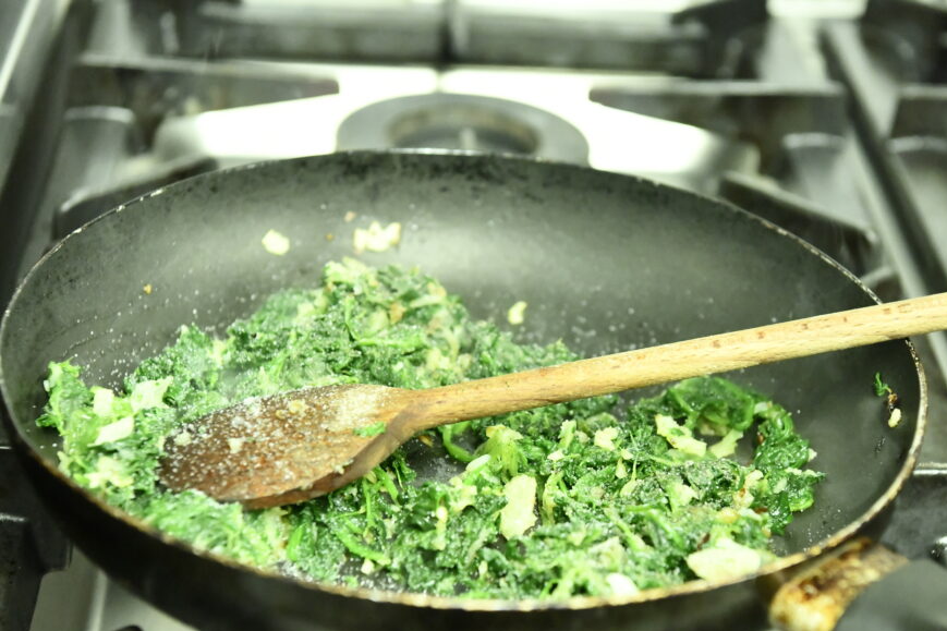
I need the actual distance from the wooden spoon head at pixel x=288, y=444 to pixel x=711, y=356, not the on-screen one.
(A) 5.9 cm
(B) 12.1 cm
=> B
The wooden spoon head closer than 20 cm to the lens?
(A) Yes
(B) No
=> B
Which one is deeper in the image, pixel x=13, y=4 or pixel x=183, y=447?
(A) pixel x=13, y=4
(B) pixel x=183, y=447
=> A
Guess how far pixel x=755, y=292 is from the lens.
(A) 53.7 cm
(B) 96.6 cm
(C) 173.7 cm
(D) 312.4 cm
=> A
